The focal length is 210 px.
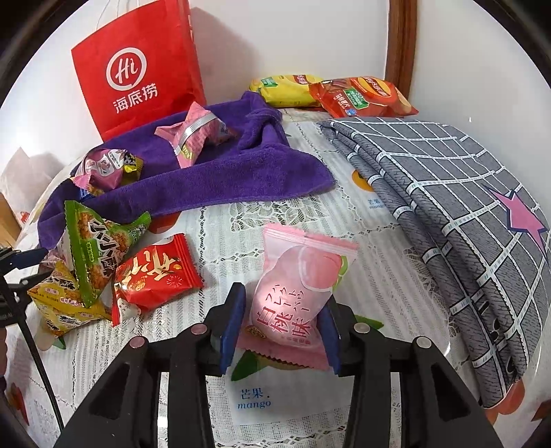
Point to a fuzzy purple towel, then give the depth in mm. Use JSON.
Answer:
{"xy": [214, 172], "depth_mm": 159}

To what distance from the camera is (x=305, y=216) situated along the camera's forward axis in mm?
164

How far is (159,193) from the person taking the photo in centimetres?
16.0

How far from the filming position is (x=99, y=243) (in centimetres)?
10.8

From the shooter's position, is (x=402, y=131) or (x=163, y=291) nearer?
(x=163, y=291)

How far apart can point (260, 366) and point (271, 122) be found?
21.8 centimetres

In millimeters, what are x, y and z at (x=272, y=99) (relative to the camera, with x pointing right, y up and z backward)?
(-13, 237, -321)

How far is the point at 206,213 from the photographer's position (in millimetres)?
171

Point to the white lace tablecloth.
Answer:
(362, 241)

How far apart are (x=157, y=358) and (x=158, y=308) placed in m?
0.066

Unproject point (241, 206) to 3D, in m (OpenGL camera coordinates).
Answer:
(-0.032, 0.023, -0.173)

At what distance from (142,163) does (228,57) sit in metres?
0.333

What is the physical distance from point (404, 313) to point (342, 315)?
0.055 meters

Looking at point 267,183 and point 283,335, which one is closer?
point 283,335

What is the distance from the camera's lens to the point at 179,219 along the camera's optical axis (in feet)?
0.552

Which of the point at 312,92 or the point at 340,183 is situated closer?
the point at 340,183

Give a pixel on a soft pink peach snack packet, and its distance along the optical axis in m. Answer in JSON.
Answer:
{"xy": [296, 289], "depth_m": 0.097}

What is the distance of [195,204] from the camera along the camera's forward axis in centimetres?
17.3

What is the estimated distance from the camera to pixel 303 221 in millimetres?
161

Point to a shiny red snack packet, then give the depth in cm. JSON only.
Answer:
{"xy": [157, 279], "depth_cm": 11.1}

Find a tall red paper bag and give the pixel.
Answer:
(138, 69)

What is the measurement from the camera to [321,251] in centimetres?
9.7
